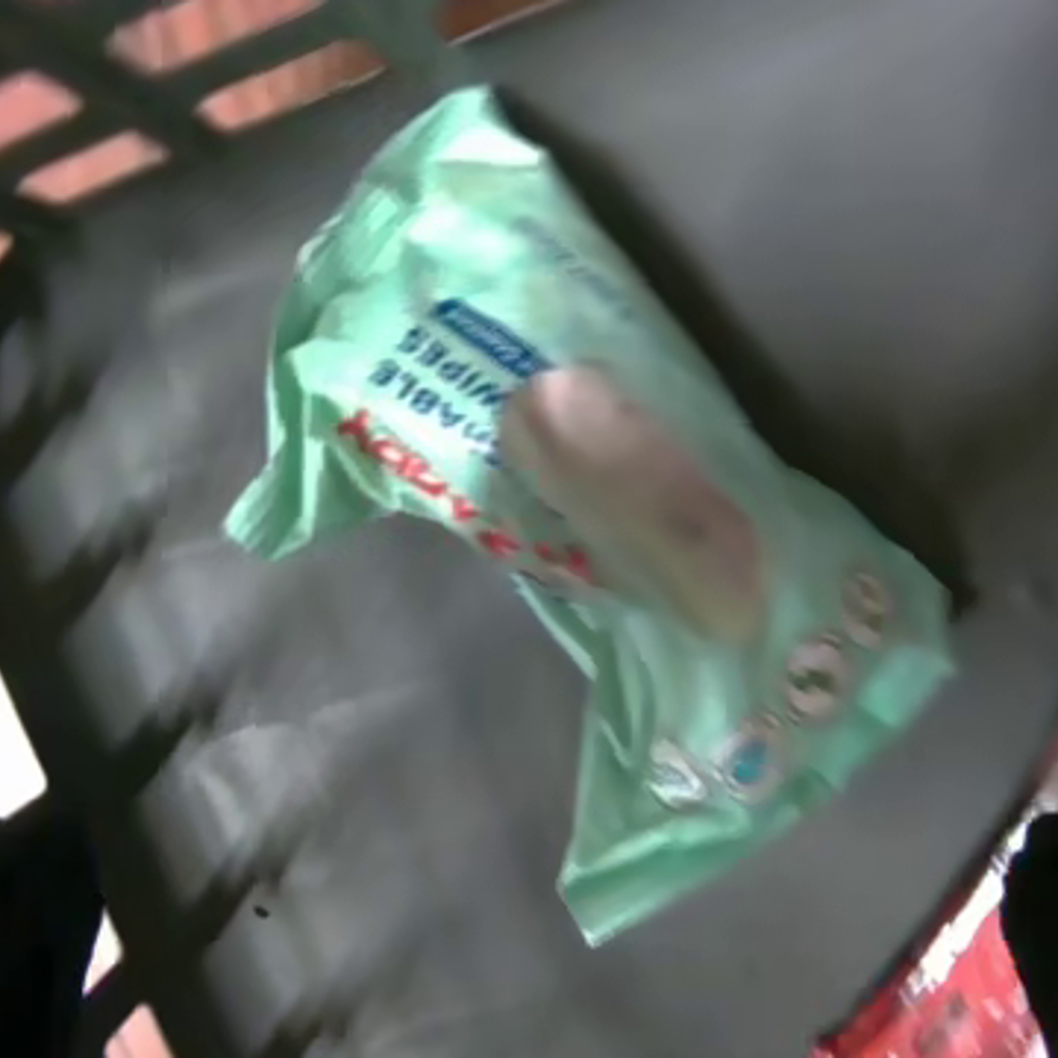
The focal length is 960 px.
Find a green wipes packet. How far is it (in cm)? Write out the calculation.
Location: (501, 407)
Edges: (300, 254), (803, 806)
Span in pixels = √((803 - 300)² + (806 - 254)²) = 747 px
Real span ≈ 12.1 cm
Depth = focal length · real span / span in pixels = 960 · 12.1 / 747 = 15.6 cm
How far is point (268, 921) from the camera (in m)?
0.19
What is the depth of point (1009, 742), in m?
0.17
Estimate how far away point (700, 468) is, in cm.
14.5
